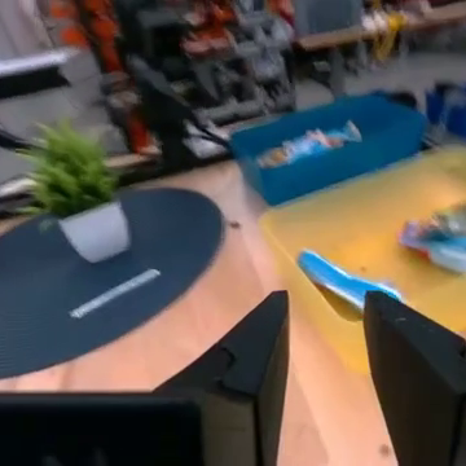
Along the camera's viewing axis, the white pot near (96,228) is 19.0 inches out.
Aligning the TCP with the white pot near (96,228) requires a shift to the left.
